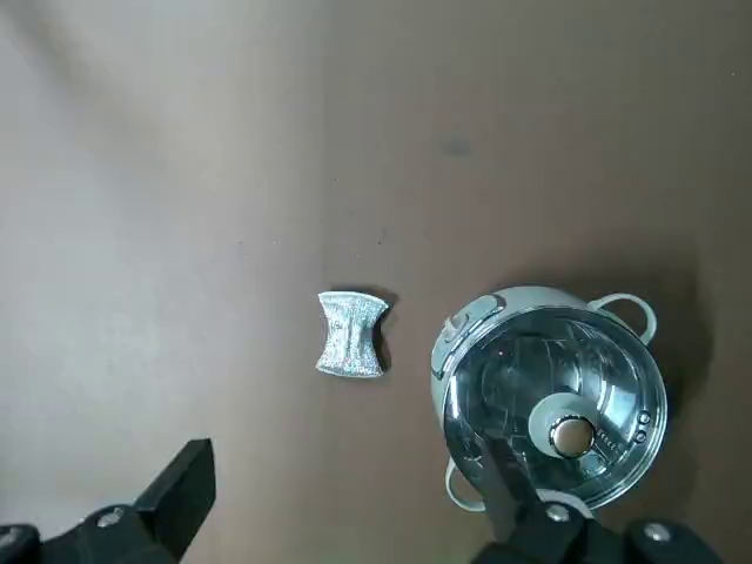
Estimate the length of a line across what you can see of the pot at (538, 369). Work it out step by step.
True size ≈ 24.2 cm
Edge pixels: (433, 400), (665, 395)
Apparent size = √((665 − 433)² + (400 − 395)²) = 232 px
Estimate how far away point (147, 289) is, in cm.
63.6
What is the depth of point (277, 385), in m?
0.643
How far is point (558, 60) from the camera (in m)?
0.564
